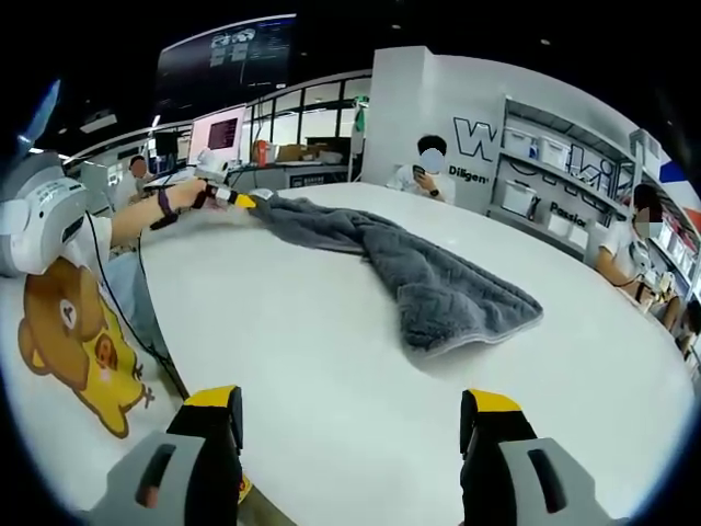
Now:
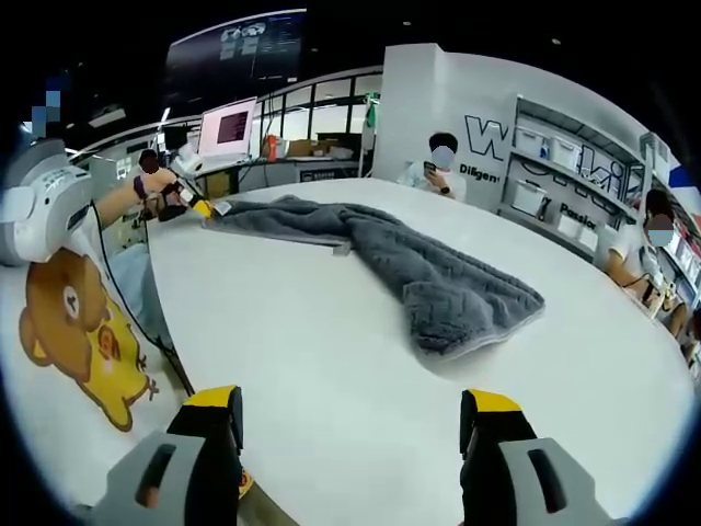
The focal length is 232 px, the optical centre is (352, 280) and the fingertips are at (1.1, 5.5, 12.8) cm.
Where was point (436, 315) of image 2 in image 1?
[423, 313]
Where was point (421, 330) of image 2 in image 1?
[408, 328]
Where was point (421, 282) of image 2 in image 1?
[414, 283]
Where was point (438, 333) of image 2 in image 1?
[423, 330]
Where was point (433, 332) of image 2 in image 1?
[418, 329]
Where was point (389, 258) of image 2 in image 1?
[389, 261]
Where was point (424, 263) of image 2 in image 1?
[424, 265]
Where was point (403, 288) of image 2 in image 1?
[397, 290]
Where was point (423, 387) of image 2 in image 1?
[419, 387]
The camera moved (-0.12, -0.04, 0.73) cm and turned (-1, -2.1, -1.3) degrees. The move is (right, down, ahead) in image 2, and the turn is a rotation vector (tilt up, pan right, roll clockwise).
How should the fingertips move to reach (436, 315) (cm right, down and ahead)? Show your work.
In image 1: (423, 313)
Lens distortion: small
Corrected for the turn = (423, 313) rotated by (1, 2.1, 1.3) degrees = (431, 311)
Shift in x = 431 - 436 = -5 px, too small to triangulate
Depth by eye ≈ 21.8 cm
Right of the camera ≈ 8.3 cm
Down from the camera ≈ 3.4 cm
Offset = (right, down, depth) - fingertips = (8.3, 3.4, 21.8) - (1.1, 5.5, 12.8) = (7.2, -2.1, 9.0) cm
Between the fingers? no
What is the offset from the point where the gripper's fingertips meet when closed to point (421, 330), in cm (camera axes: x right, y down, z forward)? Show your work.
In image 1: (408, 328)
Lens distortion: small
Corrected for the turn = (408, 328) rotated by (1, 2.1, 1.3) degrees = (416, 326)
Shift in x = 416 - 421 = -5 px, too small to triangulate
Depth by eye ≈ 21.6 cm
Right of the camera ≈ 6.7 cm
Down from the camera ≈ 4.8 cm
Offset = (right, down, depth) - fingertips = (6.7, 4.8, 21.6) - (1.1, 5.5, 12.8) = (5.6, -0.7, 8.8) cm
Between the fingers? no
